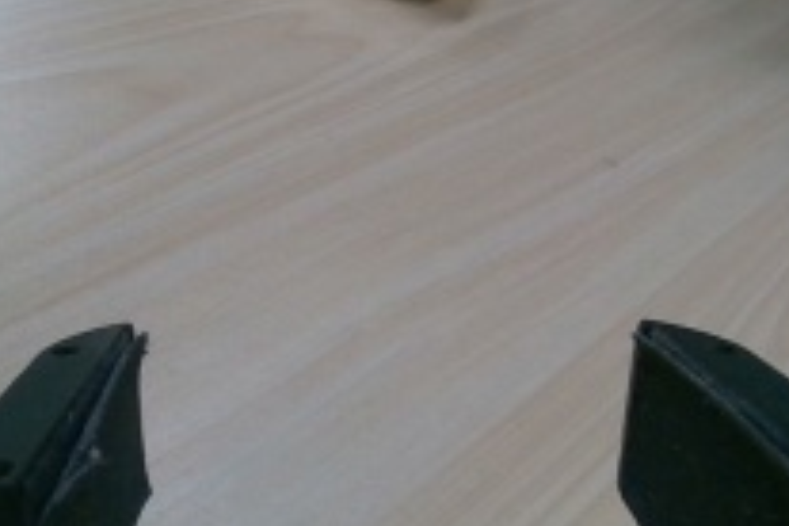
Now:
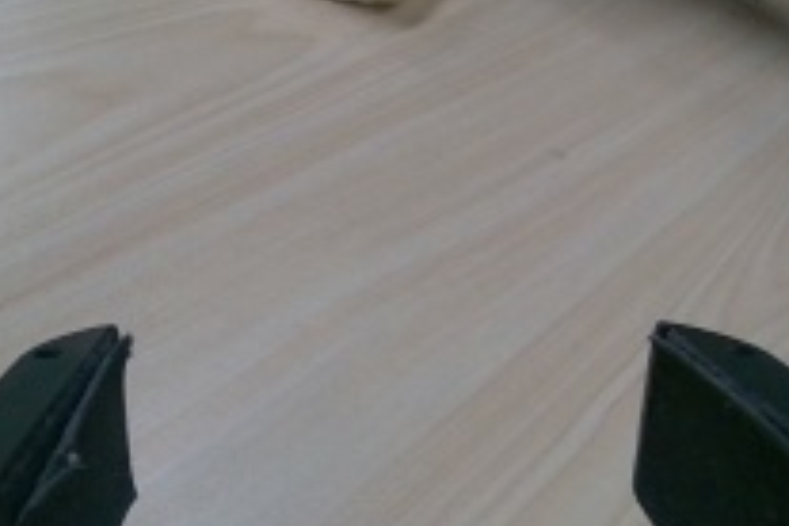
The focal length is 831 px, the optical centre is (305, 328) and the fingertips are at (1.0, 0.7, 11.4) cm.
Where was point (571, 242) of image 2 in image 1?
[623, 252]
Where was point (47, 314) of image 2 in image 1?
[101, 311]
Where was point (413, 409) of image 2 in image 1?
[464, 417]
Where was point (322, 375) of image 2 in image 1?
[372, 379]
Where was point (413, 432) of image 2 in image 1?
[464, 440]
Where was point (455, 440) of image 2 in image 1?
[506, 449]
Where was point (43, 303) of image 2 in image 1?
[97, 299]
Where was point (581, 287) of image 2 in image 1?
[632, 299]
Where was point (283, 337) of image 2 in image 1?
[335, 340]
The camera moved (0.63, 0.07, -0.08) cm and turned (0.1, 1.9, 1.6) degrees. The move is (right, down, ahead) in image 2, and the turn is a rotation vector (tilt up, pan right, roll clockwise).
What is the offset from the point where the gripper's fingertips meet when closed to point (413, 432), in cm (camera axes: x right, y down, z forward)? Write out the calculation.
Same point in image 1: (464, 440)
Lens distortion: small
With the camera's turn undone = (464, 440) rotated by (-0.1, -1.9, -1.6) degrees = (439, 437)
Disparity in x = 439 - 413 = 26 px
Pixels from centre = 439 - 305 = 134 px
Depth = (focal length * move right - pixels from centre * move ahead) / disparity = (831 * 0.63 - 134 * (-0.08)) / 26 = (523.53 - (-10.72)) / 26 = 534.25 / 26 = 20.5 cm
Right of the camera = (x - centre x) * depth / focal length = (413 - 305) * 20.5 / 831 = 2.7 cm
Down from the camera = (y - centre y) * depth / focal length = (432 - 328) * 20.5 / 831 = 2.6 cm
From the fingertips = (right, down, depth) - fingertips = (2.7, 2.6, 20.5) - (1.0, 0.7, 11.4) = (1.7, 1.9, 9.1) cm
Between the fingers? no
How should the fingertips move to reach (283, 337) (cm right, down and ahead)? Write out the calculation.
Same point in image 1: (335, 340)
Lens distortion: small
With the camera's turn undone = (335, 340) rotated by (-0.1, -1.9, -1.6) degrees = (308, 341)
Disparity in x = 308 - 283 = 25 px
Pixels from centre = 308 - 305 = 3 px
Depth = (focal length * move right - pixels from centre * move ahead) / disparity = (831 * 0.63 - 3 * (-0.08)) / 25 = (523.53 - (-0.24)) / 25 = 523.77 / 25 = 21.0 cm
Right of the camera = (x - centre x) * depth / focal length = (283 - 305) * 21.0 / 831 = -0.6 cm
Down from the camera = (y - centre y) * depth / focal length = (337 - 328) * 21.0 / 831 = 0.2 cm
From the fingertips = (right, down, depth) - fingertips = (-0.6, 0.2, 21.0) - (1.0, 0.7, 11.4) = (-1.6, -0.5, 9.6) cm
Between the fingers? no
